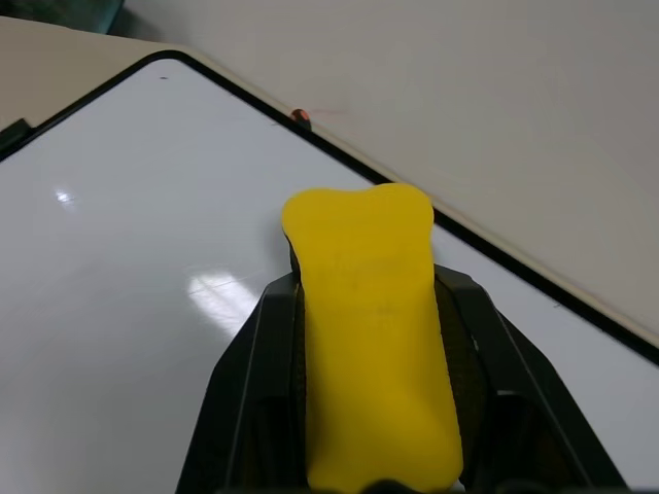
> Which has the lower depth value, the eraser at (372,298) or pixel (228,105)?
eraser at (372,298)
> What's the range from the camera to pixel (316,336) (centimeters)? No need to be exact. Digits only.
8
> Give an estimate of the distance between pixel (316,421) and the eraser at (372,298). (Unit: centimeters) No need to be exact. Digits only.
3
> Is the separation between pixel (315,267) and the camera under 4 centimeters? Yes or no?
no
> What's the depth of pixel (316,421) in this frame (centimeters)? No need to be exact. Digits only.
8
> Tell me how far into the scene pixel (244,350) sits, measured from the camera. (Unit: centimeters) No need to be exact. Digits only.
7
> Pixel (406,197) — depth (centimeters)? No need to be exact. Digits only.
10
